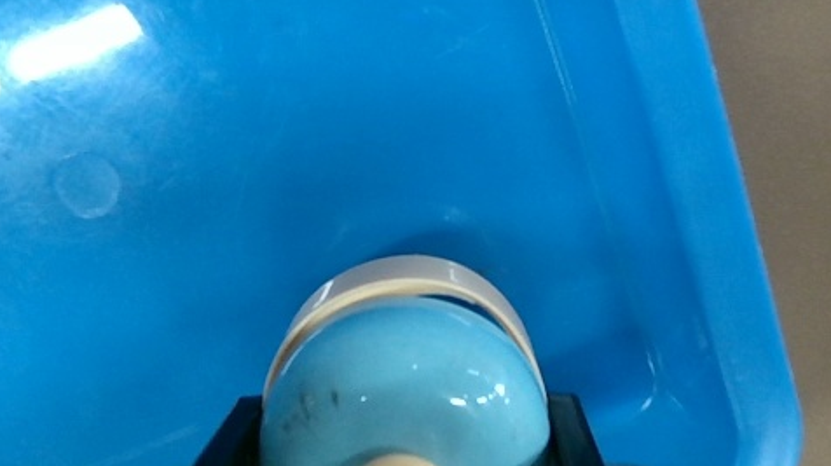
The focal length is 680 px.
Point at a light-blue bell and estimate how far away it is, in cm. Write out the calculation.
Location: (405, 412)
Opposite edges: (262, 424), (550, 424)
Size in the image = 550 - 262 = 288 px
Physical size: about 5.4 cm
Depth = focal length * physical size / size in the image = 680 * 5.4 / 288 = 12.8 cm
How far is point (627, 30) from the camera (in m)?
0.123
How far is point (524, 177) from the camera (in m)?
0.160
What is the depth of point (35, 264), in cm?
16.5
